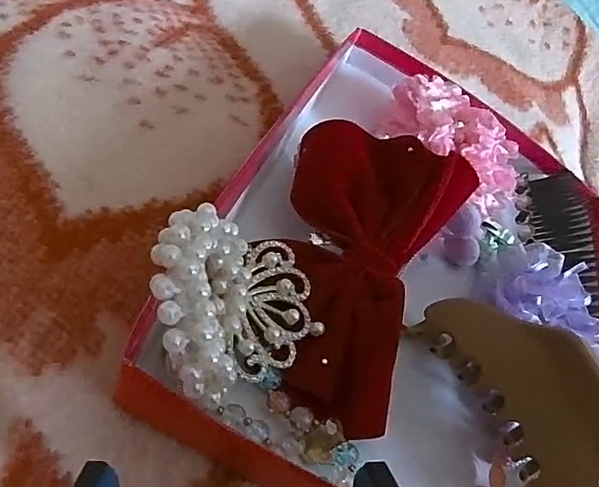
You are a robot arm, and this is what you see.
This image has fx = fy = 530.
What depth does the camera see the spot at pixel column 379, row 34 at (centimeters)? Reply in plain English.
It's roughly 40.3 cm from the lens.
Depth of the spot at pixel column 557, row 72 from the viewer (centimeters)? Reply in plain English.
Looks like 50.4 cm.
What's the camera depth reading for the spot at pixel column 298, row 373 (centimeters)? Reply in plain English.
17.4 cm.
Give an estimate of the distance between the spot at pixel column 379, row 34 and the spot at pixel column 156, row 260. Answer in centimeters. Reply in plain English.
approx 33.7 cm
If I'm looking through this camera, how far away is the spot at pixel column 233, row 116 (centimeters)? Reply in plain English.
About 26.7 cm.
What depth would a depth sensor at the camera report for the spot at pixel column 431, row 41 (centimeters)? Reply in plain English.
Close to 42.8 cm.
